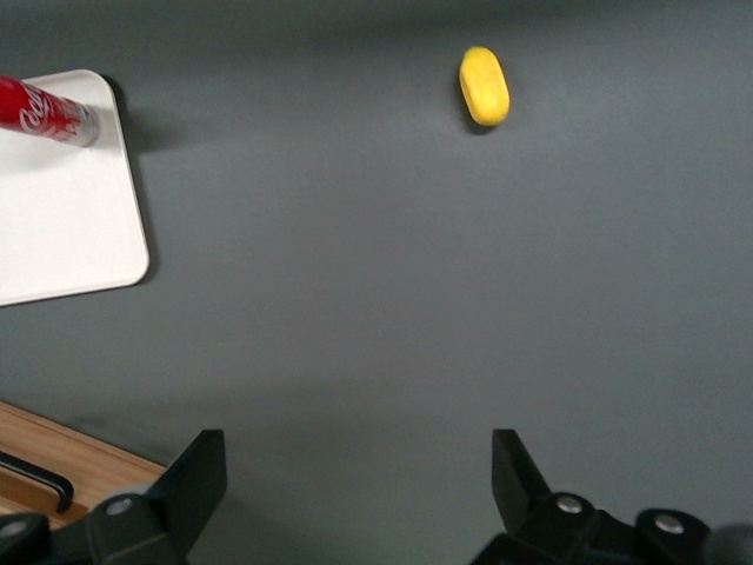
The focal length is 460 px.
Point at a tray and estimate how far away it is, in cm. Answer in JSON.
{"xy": [71, 225], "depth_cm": 57.7}
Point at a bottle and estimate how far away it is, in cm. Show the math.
Location: (46, 108)
Edges: (41, 136), (51, 95)
Size in pixels = sqrt((51 - 41)^2 + (136 - 95)^2) = 42 px
Real size: about 4.6 cm
Depth = focal length * real size / size in pixels = 460 * 4.6 / 42 = 50.4 cm
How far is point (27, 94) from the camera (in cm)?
45.7
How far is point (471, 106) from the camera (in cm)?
52.2
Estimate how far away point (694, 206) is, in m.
0.56
